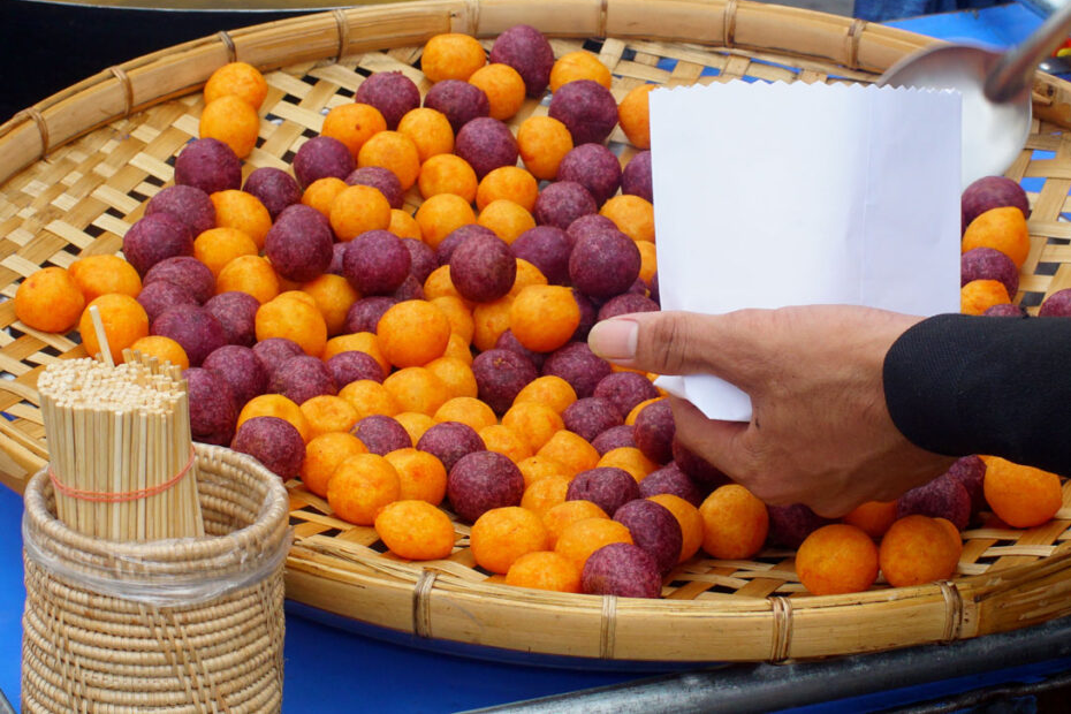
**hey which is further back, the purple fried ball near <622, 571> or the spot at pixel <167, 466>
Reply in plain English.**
Between the spot at pixel <167, 466> and the purple fried ball near <622, 571>, the one that lies farther from the camera is the purple fried ball near <622, 571>.

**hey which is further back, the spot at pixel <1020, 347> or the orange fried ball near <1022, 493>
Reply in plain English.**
Between the orange fried ball near <1022, 493> and the spot at pixel <1020, 347>, the one that lies farther from the camera is the orange fried ball near <1022, 493>.

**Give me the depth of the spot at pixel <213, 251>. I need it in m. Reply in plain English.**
Along the camera's viewing axis, the spot at pixel <213, 251> is 0.843 metres out.

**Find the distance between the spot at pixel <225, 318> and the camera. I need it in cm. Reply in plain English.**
From the viewpoint of this photo, the spot at pixel <225, 318> is 80.2 centimetres away.

